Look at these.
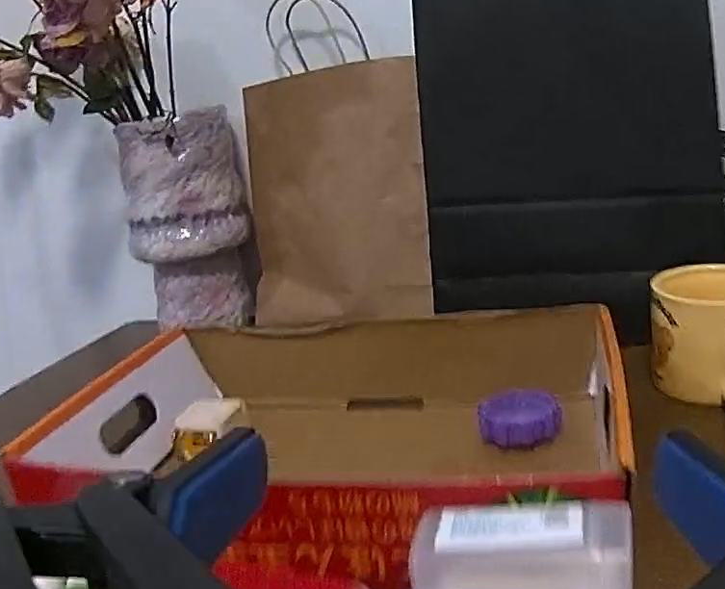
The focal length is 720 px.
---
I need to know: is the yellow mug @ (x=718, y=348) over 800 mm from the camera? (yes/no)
No
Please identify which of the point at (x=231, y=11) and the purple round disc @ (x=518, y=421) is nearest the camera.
purple round disc @ (x=518, y=421)
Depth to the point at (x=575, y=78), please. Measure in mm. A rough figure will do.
539
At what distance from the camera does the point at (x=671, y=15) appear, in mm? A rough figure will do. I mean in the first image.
495
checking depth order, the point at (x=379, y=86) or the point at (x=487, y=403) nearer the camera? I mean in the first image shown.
point at (x=487, y=403)
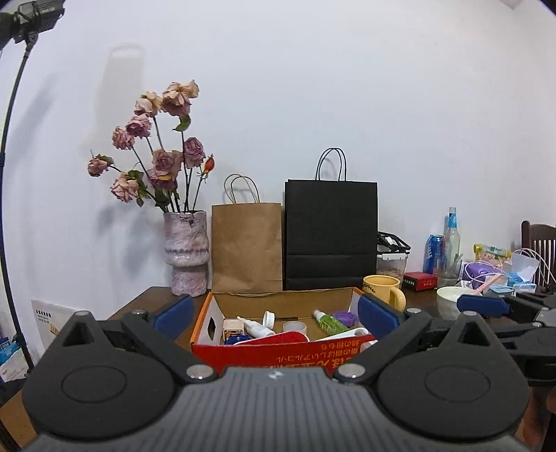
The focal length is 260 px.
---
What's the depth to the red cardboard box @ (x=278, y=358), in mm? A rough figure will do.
327
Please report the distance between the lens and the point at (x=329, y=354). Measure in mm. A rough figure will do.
337
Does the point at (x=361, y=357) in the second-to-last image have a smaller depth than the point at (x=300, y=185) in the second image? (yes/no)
Yes
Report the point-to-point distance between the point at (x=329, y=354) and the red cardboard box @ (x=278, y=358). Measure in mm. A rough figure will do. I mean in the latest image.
74
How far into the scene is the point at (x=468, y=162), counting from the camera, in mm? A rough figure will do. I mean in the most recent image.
772
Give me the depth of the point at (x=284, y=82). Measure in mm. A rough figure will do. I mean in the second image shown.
739
